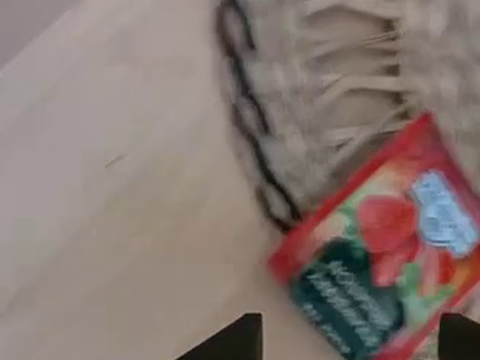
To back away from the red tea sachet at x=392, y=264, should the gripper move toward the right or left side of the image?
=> Left
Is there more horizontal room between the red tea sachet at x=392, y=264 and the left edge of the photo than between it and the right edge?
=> Yes
